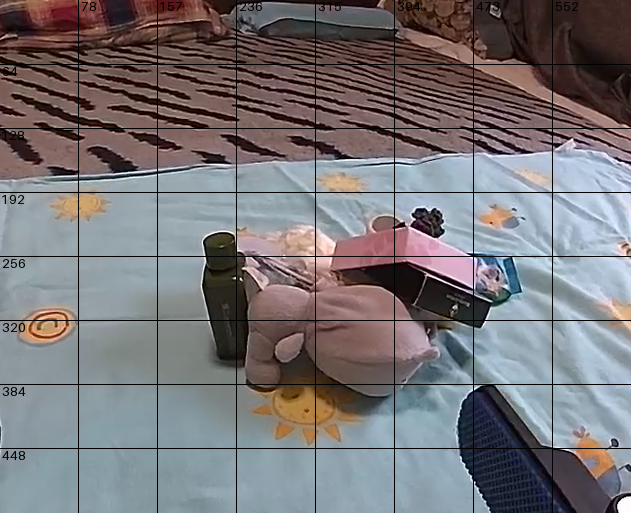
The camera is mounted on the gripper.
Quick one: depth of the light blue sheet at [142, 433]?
11.5 inches
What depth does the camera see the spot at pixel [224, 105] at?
35.7 inches
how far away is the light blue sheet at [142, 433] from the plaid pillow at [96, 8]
54.7 inches
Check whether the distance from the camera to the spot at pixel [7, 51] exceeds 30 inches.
yep
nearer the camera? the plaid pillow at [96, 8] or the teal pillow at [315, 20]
the plaid pillow
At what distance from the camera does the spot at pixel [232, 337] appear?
13.9 inches
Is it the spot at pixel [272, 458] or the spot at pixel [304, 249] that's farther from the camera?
the spot at pixel [304, 249]
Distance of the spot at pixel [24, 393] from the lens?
11.9 inches
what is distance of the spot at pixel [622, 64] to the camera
48.2 inches
